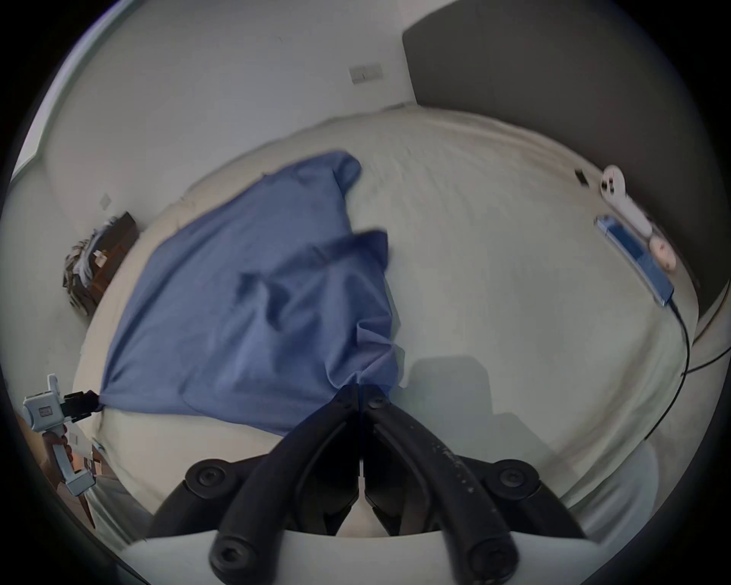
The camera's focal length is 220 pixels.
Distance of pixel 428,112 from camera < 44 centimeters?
No

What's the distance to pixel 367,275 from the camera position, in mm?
~177 millimeters

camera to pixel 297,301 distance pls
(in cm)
~17.5 centimeters

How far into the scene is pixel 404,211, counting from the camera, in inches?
~9.4 inches

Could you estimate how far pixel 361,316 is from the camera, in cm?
~16.0 centimeters

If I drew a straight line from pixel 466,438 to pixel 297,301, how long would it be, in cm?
~16.1 centimeters

